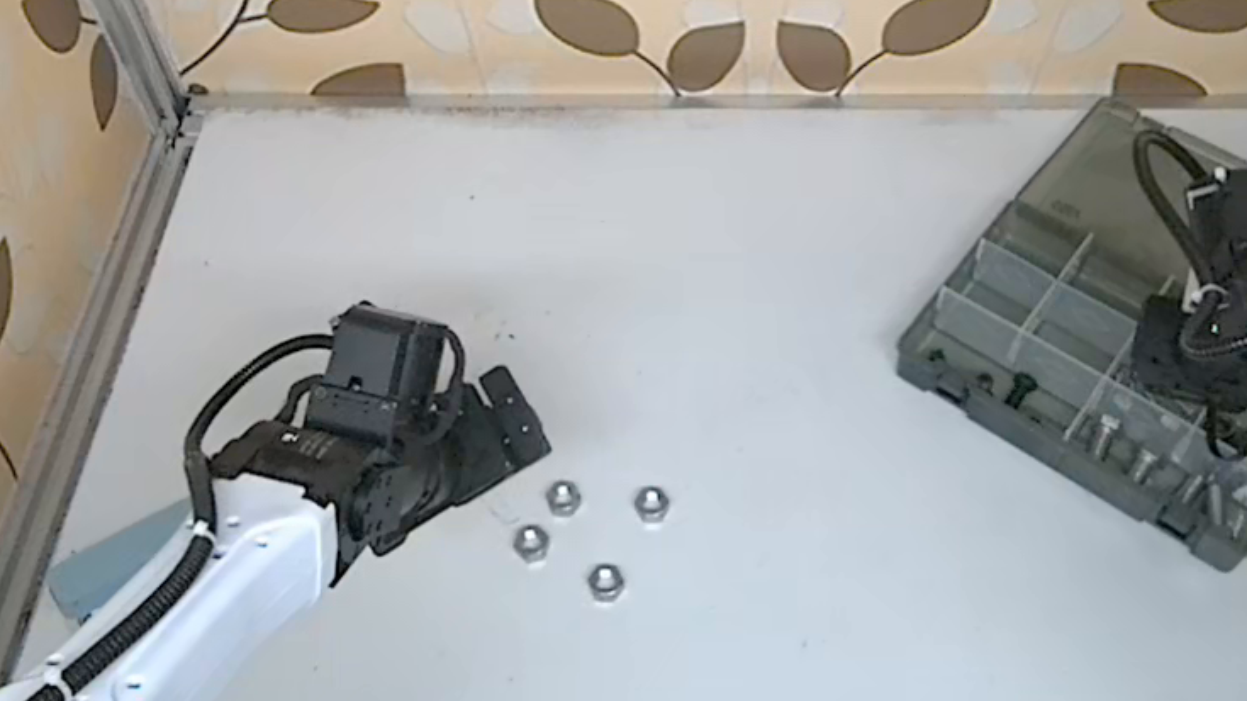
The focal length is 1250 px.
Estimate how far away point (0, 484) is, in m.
1.01
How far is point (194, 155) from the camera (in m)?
1.20
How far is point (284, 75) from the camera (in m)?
1.24
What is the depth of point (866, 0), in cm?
117.0
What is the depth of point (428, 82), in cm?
124.7
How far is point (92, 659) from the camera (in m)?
0.47
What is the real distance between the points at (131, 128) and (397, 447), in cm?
66.4
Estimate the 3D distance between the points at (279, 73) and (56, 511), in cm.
46.7
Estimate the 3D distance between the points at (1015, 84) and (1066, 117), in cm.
6.2
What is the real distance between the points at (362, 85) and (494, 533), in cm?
52.2
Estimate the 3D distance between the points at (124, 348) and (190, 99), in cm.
31.0
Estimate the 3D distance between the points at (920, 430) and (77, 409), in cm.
71.9
